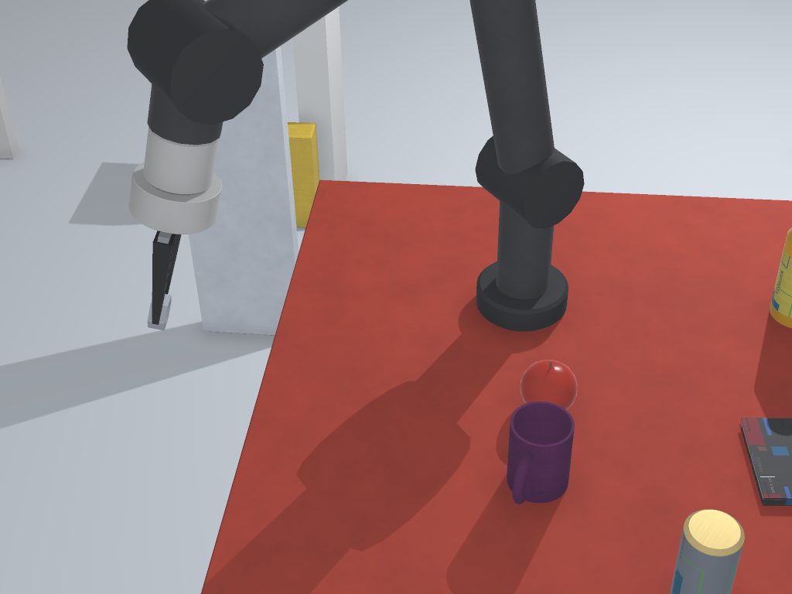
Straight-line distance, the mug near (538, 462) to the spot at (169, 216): 0.45 metres.
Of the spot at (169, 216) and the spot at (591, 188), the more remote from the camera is the spot at (591, 188).
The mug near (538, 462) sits 1.21 metres from the camera.
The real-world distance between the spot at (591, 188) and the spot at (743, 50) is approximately 0.87 metres.
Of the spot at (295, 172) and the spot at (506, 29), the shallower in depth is the spot at (506, 29).
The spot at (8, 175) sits 2.92 metres from the camera.
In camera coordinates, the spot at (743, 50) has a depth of 3.36 metres.
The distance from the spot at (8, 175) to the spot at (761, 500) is 2.21 metres.
